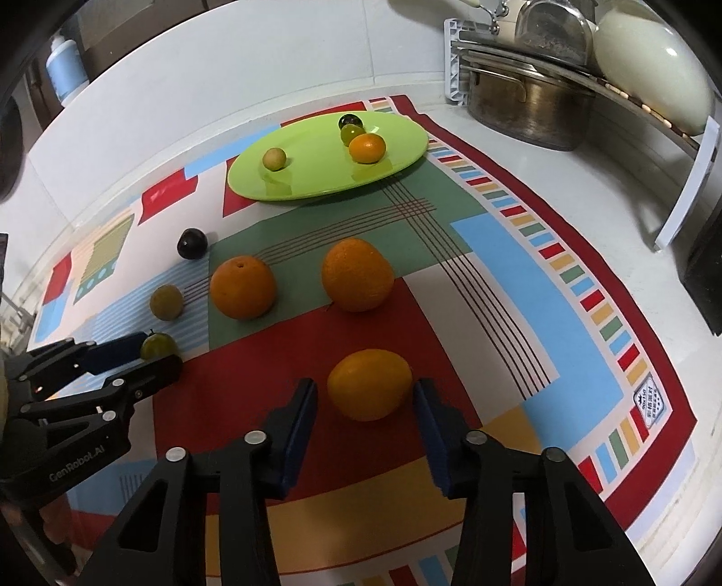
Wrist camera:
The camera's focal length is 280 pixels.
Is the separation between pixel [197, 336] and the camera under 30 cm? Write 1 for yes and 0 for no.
1
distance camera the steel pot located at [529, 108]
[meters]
About 0.237 m from the camera.
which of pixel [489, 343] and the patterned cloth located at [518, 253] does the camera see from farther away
The patterned cloth located at [518, 253], it's more distant.
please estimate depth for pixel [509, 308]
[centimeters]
The camera is 15.3 cm from pixel [509, 308].
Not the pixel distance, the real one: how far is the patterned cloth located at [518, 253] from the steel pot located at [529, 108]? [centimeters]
roughly 24.3 cm
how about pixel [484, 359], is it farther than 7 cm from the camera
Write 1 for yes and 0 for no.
1
